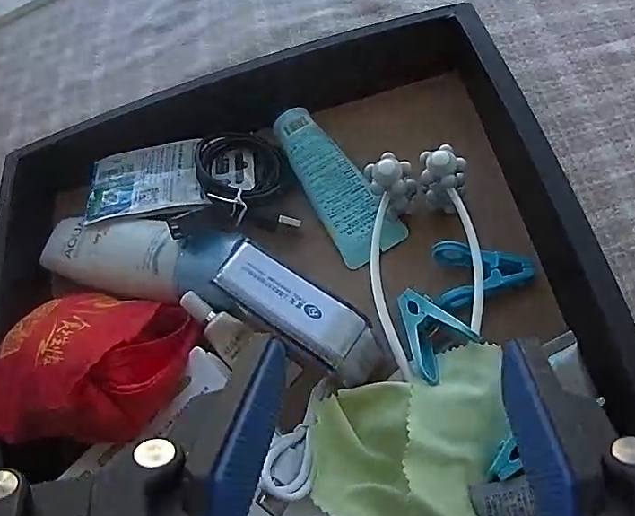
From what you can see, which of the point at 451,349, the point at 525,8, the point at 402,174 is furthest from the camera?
the point at 525,8

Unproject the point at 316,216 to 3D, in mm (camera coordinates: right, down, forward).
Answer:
(-1, -23, 307)

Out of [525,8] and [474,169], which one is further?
[525,8]

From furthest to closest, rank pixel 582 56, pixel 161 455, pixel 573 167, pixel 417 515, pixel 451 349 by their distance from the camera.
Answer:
pixel 582 56
pixel 573 167
pixel 451 349
pixel 417 515
pixel 161 455

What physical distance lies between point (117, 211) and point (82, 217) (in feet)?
0.104

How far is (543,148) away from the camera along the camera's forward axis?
24.2 centimetres

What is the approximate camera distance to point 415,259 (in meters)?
0.284

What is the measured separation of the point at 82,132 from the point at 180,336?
16.0 cm

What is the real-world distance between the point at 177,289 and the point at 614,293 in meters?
0.206

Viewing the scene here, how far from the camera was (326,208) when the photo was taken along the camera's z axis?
0.296m

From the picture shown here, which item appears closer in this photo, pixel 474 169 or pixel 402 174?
pixel 402 174

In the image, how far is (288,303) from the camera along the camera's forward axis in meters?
0.215

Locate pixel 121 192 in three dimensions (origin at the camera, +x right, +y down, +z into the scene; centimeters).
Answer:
(-11.8, -3.7, 31.6)

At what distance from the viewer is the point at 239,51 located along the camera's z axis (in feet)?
1.256

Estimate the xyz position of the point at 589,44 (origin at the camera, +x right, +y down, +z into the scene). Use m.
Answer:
(0.181, -0.142, 0.318)

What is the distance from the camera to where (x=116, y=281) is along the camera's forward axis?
0.290 m

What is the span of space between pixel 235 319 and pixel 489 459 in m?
0.135

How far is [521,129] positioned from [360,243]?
101 millimetres

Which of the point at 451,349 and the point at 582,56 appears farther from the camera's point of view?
the point at 582,56

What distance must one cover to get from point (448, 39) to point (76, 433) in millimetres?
292

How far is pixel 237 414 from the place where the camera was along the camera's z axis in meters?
0.093

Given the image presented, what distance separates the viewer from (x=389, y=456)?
0.218 m

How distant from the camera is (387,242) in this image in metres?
0.288
